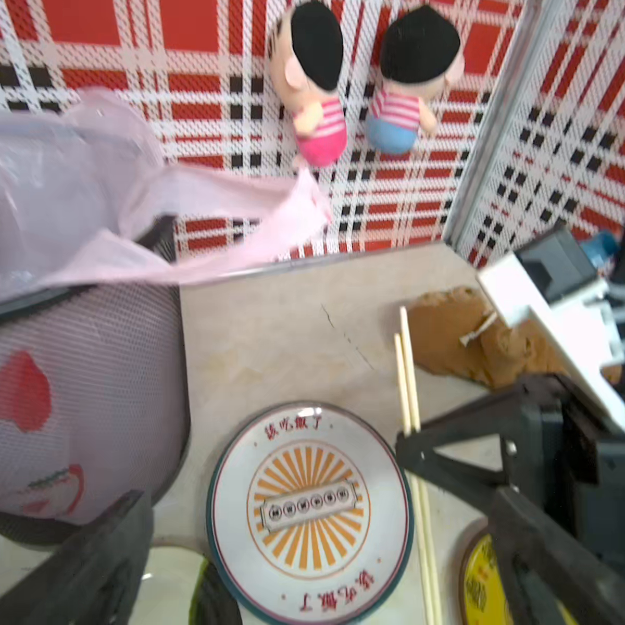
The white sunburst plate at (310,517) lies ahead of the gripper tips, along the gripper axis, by 6.3 in.
